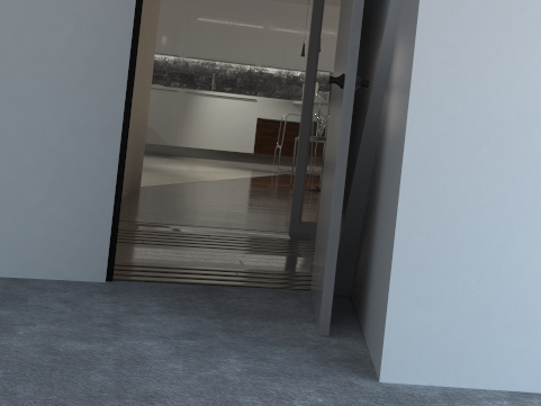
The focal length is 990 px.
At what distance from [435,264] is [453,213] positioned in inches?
6.9

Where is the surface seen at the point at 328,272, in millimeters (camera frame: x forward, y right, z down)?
(3755, 222, 261)

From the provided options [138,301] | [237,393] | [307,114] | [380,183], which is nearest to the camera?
[237,393]

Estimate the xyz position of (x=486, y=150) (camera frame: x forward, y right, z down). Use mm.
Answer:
(3123, 691, -167)

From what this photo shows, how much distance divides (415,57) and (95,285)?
1.96 meters

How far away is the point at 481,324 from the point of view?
3.18 meters

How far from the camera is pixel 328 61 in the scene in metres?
6.80

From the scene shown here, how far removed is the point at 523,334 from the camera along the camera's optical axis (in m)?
3.18

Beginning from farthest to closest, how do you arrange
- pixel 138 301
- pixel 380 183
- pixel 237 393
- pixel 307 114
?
pixel 307 114 > pixel 138 301 > pixel 380 183 > pixel 237 393

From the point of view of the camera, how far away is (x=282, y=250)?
600 cm

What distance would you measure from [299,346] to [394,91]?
3.20 ft

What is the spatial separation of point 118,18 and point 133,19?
62 mm

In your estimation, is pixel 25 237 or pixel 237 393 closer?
pixel 237 393

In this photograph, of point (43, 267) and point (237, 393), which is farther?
point (43, 267)

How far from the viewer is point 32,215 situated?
14.5ft

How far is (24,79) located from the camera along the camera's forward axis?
4.36 meters

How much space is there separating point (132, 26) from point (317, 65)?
8.42ft

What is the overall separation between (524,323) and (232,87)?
41.2 ft

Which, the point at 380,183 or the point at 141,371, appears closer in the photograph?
the point at 141,371

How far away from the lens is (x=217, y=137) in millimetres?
14847

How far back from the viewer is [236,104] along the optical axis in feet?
48.7

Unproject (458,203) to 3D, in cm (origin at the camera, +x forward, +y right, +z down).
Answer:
(314, 60, 0)

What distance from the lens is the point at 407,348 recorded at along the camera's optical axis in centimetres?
318
